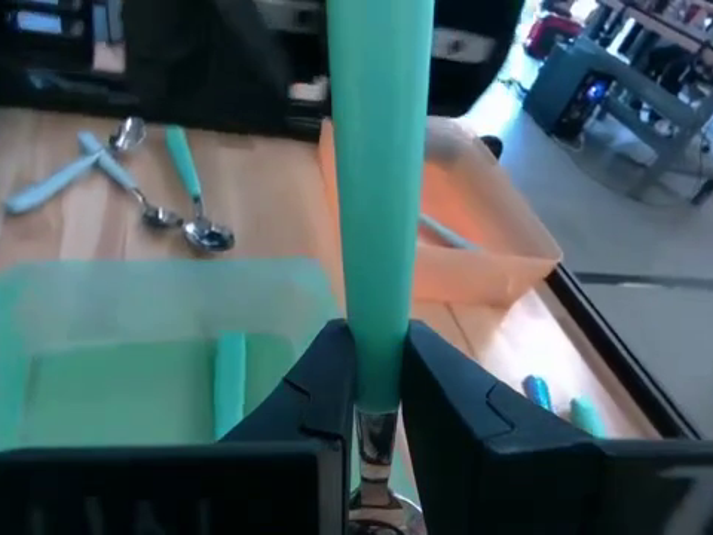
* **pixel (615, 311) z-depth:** 2011 mm
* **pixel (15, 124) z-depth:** 434 mm
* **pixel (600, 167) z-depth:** 3108 mm
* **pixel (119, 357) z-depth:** 301 mm
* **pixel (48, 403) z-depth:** 267 mm
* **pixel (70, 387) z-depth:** 277 mm
